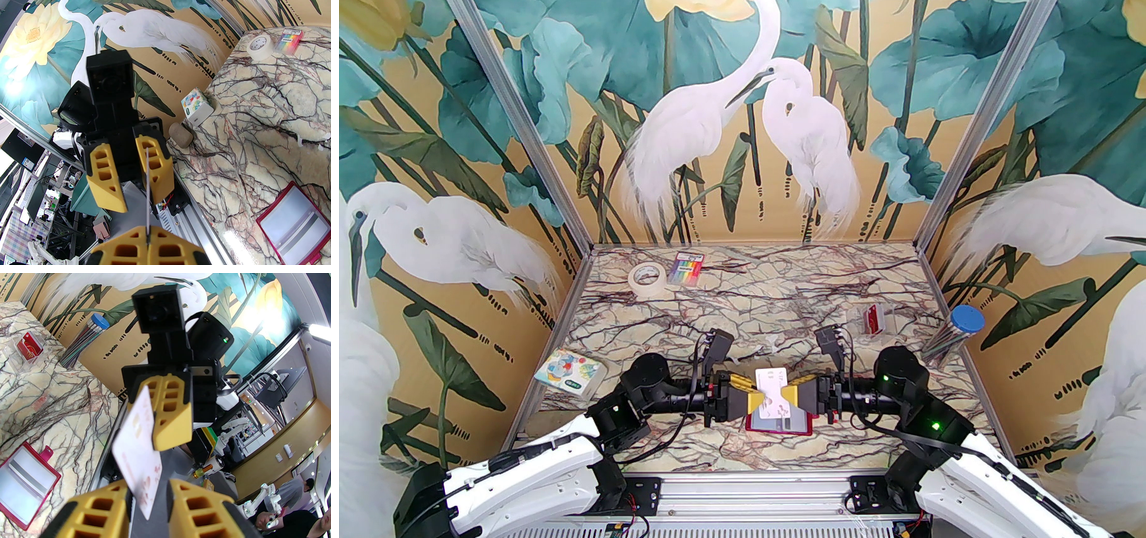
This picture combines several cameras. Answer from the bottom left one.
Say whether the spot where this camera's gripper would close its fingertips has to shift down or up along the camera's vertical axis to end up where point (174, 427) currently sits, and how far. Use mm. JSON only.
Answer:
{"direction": "up", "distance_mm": 27}

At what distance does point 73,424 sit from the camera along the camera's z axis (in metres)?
0.419

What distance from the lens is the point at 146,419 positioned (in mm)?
107

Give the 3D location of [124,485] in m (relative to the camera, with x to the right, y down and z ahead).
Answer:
(-0.013, 0.043, 0.079)

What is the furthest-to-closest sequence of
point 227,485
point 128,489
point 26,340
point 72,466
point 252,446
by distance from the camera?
point 252,446, point 227,485, point 26,340, point 72,466, point 128,489

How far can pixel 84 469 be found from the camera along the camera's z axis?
35.7 centimetres

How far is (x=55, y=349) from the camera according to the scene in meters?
0.542

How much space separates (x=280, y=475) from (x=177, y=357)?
10.106 feet

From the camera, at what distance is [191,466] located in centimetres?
78.2

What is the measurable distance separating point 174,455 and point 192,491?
69.1cm

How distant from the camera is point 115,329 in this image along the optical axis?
62.5 cm

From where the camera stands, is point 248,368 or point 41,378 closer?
point 41,378

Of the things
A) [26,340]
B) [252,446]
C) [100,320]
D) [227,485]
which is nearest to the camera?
[26,340]

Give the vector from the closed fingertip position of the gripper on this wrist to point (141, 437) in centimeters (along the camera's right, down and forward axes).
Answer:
(0.0, -2.5, 0.6)

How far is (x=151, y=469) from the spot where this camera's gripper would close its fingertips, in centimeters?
1.9

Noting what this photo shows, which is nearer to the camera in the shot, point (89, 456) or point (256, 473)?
point (89, 456)

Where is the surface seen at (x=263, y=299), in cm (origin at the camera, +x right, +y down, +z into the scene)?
(49.0, -43.5, 50.8)

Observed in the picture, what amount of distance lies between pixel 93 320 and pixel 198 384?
16.58 inches

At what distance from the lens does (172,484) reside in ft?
0.258

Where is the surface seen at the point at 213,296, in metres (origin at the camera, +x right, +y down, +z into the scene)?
(0.248, -0.404, 0.544)

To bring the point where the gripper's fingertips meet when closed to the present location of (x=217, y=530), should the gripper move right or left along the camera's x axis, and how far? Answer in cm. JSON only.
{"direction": "right", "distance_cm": 3.0}

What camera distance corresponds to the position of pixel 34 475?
23.9 centimetres

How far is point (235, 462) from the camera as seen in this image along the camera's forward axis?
2812mm

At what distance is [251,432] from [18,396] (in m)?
5.520

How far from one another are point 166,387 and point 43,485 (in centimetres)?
28.7

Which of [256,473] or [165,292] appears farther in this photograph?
[256,473]

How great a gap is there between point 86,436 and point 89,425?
46 mm
